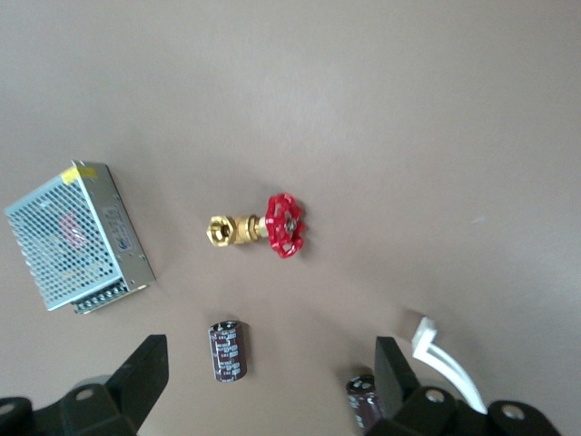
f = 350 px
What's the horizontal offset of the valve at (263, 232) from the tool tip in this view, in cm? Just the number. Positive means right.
-1.4
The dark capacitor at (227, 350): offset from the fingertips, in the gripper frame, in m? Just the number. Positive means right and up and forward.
-0.048, -0.063, 0.139
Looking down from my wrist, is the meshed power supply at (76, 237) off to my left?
Yep.
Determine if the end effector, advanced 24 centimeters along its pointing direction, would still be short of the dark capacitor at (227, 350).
Nope.
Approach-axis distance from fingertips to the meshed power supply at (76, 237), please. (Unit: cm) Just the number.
16.2
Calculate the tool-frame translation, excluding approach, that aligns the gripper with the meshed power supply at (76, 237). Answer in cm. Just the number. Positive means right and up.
-19.1, 3.3
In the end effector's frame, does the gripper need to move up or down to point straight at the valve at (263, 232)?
up
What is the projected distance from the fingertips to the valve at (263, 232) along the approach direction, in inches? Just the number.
4.9
